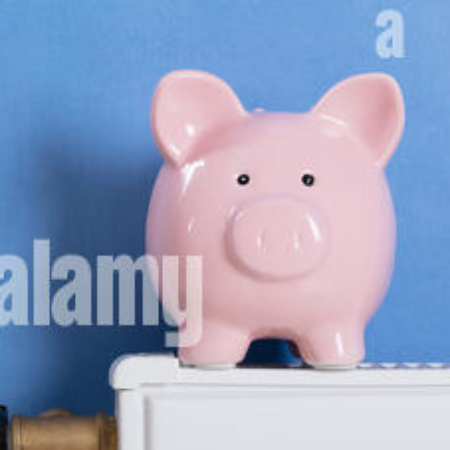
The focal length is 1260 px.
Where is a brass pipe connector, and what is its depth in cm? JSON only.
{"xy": [64, 441], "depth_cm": 61.0}
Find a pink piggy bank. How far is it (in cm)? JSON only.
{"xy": [274, 215], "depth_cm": 55.4}
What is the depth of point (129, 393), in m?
0.590
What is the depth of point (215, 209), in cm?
56.4
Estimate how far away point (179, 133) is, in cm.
58.2
